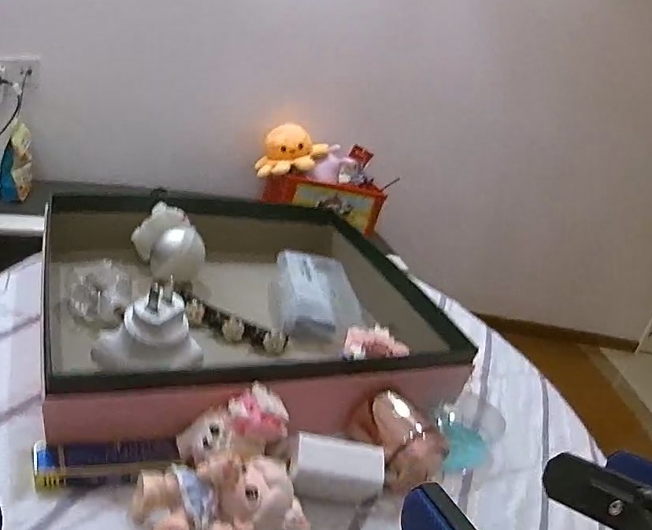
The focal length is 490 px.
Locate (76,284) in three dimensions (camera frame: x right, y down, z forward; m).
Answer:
(-0.191, 0.011, 0.342)

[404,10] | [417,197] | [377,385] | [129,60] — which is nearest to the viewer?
[377,385]

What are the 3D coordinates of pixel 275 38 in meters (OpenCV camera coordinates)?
(-0.111, -0.688, 1.359)

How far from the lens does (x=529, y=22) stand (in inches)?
61.59

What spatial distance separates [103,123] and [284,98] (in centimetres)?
55.3

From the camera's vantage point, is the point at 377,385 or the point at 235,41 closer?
the point at 377,385

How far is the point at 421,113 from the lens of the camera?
162.5 cm

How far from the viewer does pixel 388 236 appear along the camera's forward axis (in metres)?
1.820

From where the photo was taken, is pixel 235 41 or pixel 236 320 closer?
pixel 236 320

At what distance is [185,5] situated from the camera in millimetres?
1225

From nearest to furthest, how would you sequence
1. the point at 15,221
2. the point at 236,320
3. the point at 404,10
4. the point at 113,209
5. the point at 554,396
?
1. the point at 236,320
2. the point at 113,209
3. the point at 554,396
4. the point at 15,221
5. the point at 404,10

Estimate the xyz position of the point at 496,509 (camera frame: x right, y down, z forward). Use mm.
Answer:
(121, 149, 277)

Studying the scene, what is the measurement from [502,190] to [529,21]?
0.694 metres

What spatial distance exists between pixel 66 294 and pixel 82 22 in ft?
3.883

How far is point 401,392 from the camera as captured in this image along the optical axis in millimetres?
307

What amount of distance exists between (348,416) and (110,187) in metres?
1.305

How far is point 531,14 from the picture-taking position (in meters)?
1.550

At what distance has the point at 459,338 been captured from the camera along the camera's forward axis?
347mm

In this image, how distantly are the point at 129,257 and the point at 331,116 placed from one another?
124.0 cm

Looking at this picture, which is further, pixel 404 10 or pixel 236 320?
pixel 404 10

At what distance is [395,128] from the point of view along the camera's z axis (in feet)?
5.326

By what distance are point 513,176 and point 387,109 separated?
631 millimetres

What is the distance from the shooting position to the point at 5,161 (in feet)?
3.484
